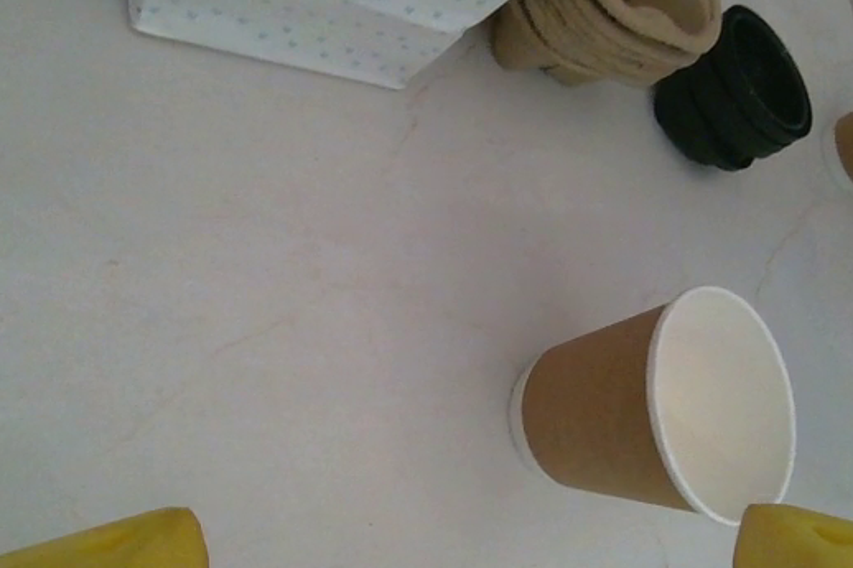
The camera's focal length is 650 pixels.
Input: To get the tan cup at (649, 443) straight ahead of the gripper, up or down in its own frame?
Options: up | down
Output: down
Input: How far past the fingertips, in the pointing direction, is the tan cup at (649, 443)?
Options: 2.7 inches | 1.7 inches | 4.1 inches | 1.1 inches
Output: 4.1 inches
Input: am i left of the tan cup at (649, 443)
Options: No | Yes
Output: Yes
